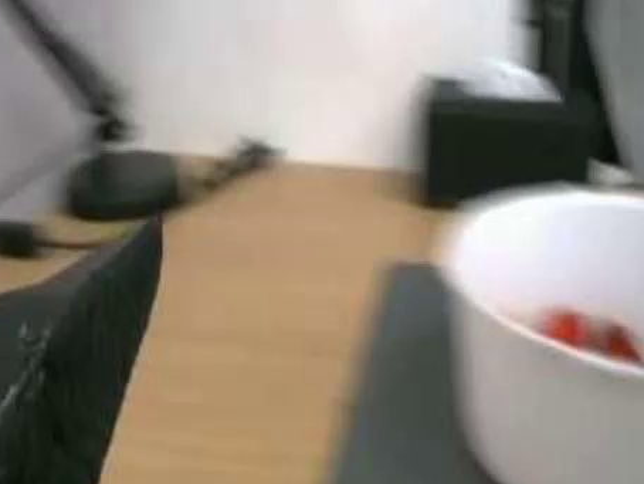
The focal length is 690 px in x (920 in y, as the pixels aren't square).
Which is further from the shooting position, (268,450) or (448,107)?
(448,107)

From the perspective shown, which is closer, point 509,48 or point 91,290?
point 91,290

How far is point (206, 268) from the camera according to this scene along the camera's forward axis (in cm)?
68.4

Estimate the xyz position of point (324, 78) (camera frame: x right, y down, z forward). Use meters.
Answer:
(0.005, -0.162, 0.917)

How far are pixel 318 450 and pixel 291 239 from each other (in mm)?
298

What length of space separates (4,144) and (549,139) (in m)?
0.760

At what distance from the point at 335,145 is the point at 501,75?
0.240 m

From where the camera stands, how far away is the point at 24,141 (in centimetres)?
101.8

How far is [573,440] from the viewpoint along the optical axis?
0.352 m

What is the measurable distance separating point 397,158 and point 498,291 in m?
0.437

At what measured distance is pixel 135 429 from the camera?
0.485 m

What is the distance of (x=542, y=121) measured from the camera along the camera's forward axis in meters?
0.740

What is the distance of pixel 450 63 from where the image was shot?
0.875m

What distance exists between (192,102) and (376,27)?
26.8 centimetres

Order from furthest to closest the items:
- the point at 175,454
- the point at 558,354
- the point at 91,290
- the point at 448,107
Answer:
the point at 448,107 > the point at 175,454 > the point at 558,354 > the point at 91,290

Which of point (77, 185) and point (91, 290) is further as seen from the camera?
point (77, 185)

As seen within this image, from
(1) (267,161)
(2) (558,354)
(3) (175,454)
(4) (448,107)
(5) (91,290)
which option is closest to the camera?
(5) (91,290)

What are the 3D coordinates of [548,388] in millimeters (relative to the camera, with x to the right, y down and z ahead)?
(118, 57, 350)

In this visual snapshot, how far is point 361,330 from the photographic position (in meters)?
0.581

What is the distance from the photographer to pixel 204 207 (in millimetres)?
817

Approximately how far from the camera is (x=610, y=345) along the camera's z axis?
49.5 centimetres

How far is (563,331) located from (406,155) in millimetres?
444

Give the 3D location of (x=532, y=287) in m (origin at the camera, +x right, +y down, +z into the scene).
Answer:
(0.160, 0.025, 0.512)
